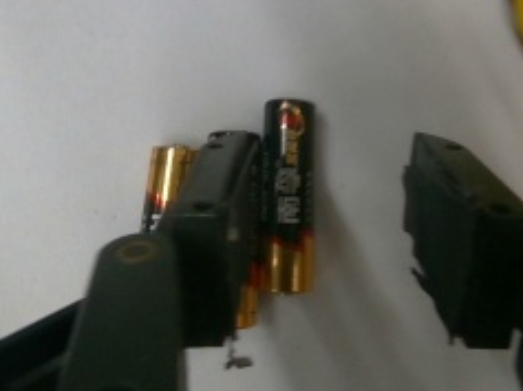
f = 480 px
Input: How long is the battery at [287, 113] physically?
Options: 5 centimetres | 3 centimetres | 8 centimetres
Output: 5 centimetres
